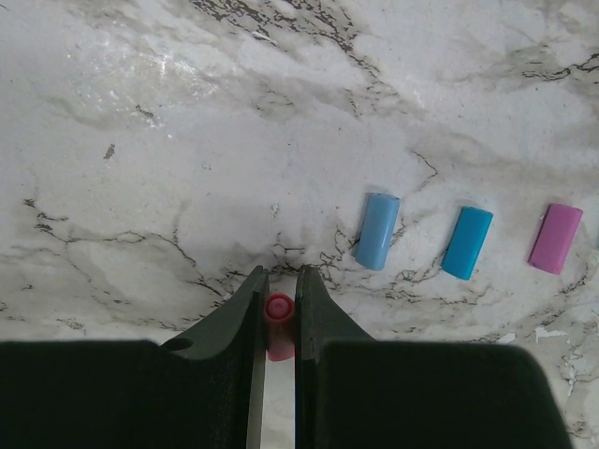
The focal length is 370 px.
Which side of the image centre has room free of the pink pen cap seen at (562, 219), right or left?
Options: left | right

left

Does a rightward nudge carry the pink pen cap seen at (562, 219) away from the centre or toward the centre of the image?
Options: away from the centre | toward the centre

away from the centre

